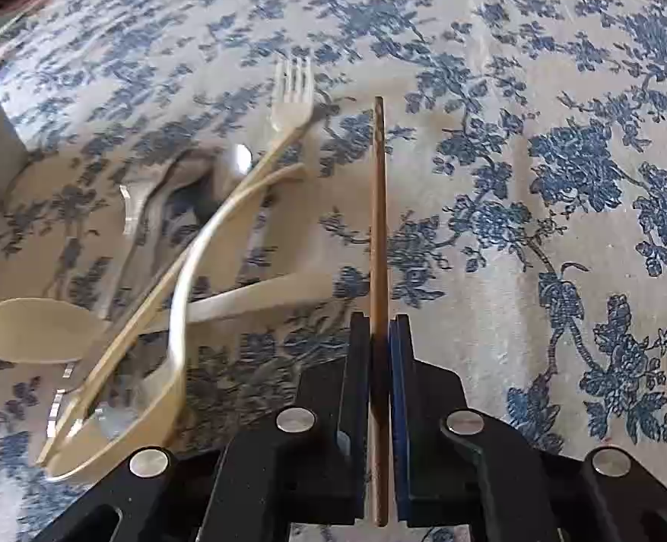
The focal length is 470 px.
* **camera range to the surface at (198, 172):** 9.5 inches.
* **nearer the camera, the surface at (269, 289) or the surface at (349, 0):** The surface at (269, 289).
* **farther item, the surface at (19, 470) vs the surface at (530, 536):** The surface at (19, 470).
